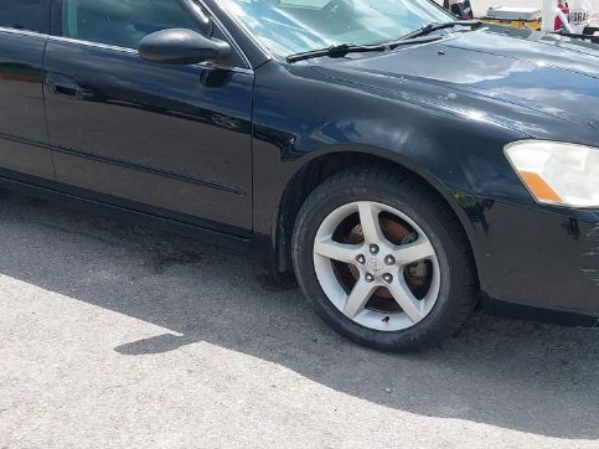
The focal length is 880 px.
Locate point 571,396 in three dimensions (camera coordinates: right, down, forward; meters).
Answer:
(0.98, 0.62, 3.23)

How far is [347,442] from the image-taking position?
9.82ft

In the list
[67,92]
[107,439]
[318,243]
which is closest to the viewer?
[107,439]

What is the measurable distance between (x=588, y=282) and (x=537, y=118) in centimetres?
61

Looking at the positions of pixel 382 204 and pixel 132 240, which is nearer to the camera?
pixel 382 204

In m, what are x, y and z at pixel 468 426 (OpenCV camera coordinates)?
(0.58, 0.69, 3.06)

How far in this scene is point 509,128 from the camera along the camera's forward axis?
315 cm

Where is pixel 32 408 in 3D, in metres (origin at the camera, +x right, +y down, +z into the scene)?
(-0.96, 0.66, 3.25)

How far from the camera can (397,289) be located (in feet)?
11.3

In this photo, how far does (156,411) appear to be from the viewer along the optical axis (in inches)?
126

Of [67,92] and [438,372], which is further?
[67,92]

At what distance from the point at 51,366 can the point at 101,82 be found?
1347 millimetres

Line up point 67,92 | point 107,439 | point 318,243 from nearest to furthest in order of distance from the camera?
point 107,439 → point 318,243 → point 67,92

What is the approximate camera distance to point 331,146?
343cm

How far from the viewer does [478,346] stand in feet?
11.8

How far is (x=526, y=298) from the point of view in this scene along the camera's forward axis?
3.17 meters

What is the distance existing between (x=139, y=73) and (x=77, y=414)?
61.5 inches

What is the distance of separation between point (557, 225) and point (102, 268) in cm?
237

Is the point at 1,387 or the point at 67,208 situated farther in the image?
the point at 67,208

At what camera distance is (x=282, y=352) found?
11.8 feet

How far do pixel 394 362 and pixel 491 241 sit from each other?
661 mm

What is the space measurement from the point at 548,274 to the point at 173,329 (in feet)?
5.28

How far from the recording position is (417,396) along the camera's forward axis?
3.25 meters
